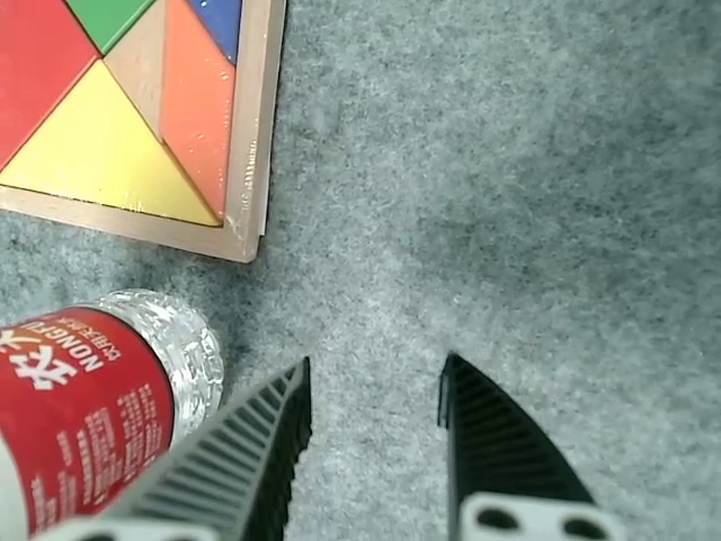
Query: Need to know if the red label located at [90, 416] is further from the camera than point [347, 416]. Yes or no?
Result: no
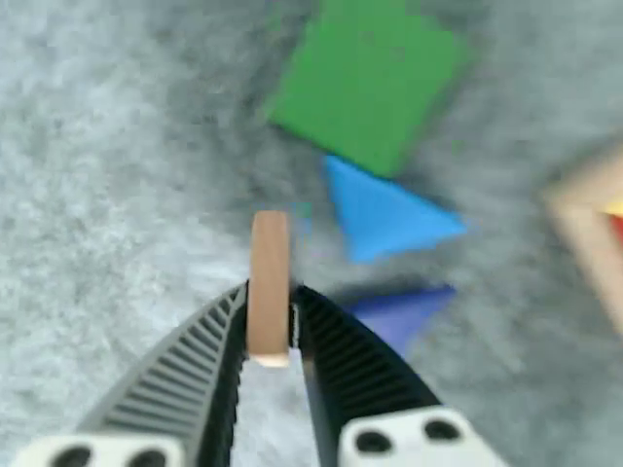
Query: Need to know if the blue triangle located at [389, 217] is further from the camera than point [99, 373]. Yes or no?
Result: no
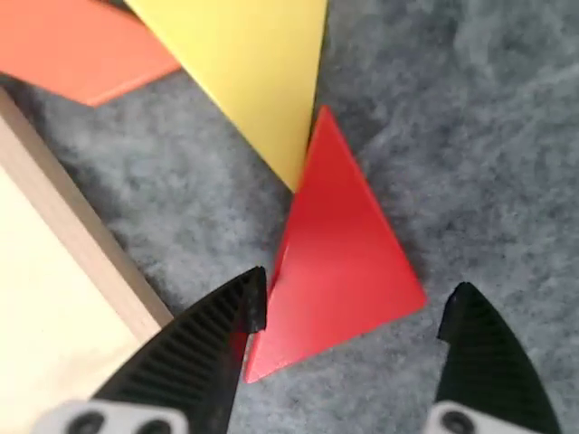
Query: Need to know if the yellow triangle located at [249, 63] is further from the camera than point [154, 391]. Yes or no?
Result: yes
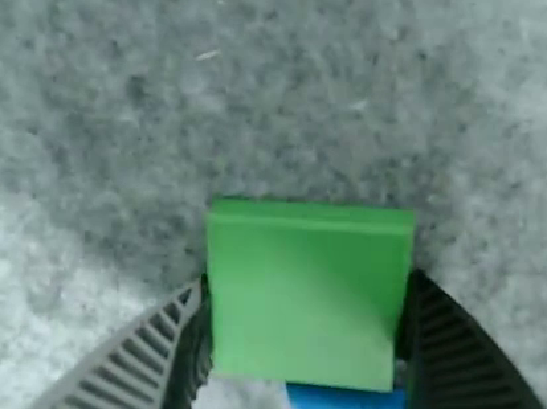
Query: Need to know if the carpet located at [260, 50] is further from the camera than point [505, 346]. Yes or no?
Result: no
